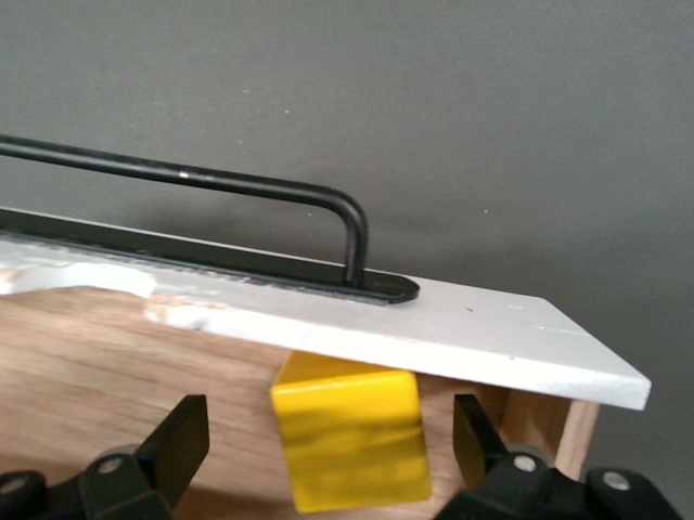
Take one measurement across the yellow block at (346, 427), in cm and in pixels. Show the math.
True span ≈ 4.8 cm
Edge pixels: (282, 437), (420, 417)
Span in the image = √((420 - 282)² + (437 - 417)²) = 139 px
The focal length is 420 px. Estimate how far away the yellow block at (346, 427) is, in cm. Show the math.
Distance = focal length · true span / span in the image = 420 · 4.8 / 139 = 14.5 cm
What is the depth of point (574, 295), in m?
0.296
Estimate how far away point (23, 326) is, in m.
0.195
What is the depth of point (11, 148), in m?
0.141
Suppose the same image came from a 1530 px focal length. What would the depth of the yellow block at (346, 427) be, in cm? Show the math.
Distance = focal length · true span / span in the image = 1530 · 4.8 / 139 = 52.8 cm
